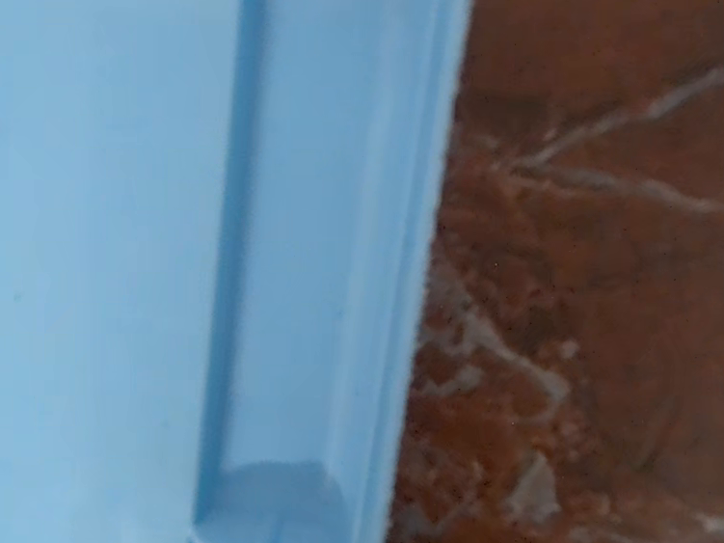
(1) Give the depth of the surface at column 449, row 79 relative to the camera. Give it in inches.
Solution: 3.1
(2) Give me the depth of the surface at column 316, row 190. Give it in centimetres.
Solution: 8.1
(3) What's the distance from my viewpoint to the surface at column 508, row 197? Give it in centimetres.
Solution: 8.3
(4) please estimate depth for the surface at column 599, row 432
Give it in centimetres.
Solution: 8.6
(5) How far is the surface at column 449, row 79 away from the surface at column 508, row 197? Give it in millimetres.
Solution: 16
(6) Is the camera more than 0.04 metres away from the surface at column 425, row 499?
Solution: yes
